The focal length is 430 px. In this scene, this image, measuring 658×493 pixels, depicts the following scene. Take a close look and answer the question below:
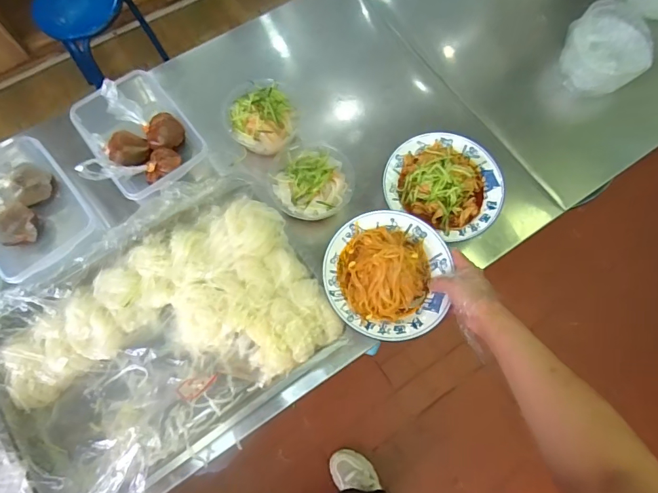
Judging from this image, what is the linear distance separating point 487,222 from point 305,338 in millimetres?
343

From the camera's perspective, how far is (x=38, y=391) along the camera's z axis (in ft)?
2.03

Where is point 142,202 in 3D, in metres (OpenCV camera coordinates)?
(-0.293, -0.069, 0.673)

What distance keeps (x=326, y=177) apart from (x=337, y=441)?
927 mm

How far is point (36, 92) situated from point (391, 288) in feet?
6.08

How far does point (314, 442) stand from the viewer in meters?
1.31

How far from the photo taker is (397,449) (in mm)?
1323

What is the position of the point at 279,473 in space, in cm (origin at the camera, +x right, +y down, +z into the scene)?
(-15.1, 69.2, 130.8)

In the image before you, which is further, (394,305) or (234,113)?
(234,113)

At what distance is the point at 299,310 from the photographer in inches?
25.08

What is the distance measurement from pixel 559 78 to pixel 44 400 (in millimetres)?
1043

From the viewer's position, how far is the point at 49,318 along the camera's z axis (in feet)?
2.08

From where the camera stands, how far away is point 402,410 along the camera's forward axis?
1.34m

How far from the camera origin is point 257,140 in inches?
29.23

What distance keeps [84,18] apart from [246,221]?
1.19m

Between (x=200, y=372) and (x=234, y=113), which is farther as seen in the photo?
(x=234, y=113)

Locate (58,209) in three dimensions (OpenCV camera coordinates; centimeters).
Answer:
(-46.7, -6.4, 74.0)

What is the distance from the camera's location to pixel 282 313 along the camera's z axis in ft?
2.09

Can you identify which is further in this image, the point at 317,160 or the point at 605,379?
the point at 605,379

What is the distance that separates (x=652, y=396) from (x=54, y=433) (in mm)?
1961

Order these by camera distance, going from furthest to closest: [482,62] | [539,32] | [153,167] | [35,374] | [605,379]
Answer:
1. [605,379]
2. [482,62]
3. [539,32]
4. [153,167]
5. [35,374]

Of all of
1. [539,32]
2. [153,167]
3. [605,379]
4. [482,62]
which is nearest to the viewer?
[153,167]

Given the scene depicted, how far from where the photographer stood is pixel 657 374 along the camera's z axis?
1642mm
